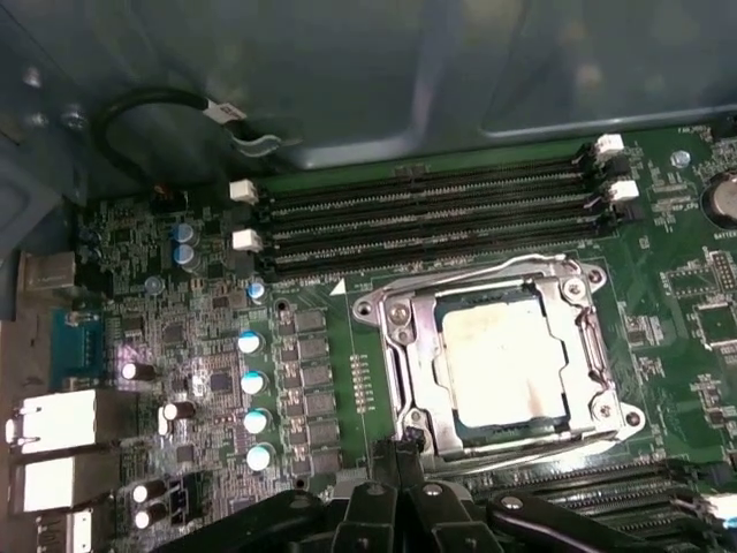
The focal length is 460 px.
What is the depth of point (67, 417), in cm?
14.3
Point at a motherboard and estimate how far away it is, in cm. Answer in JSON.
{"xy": [521, 308], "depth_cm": 17.5}
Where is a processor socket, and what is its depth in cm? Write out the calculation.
Pixel: (498, 369)
Opposite edges: (390, 386), (604, 345)
Size in the image = √((604 - 390)² + (386 - 345)²) = 218 px
Physical size ≈ 8.4 cm
Depth = focal length · physical size / size in the image = 460 · 8.4 / 218 = 17.7 cm
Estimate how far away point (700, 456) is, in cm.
17.0
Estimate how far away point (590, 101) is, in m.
0.180
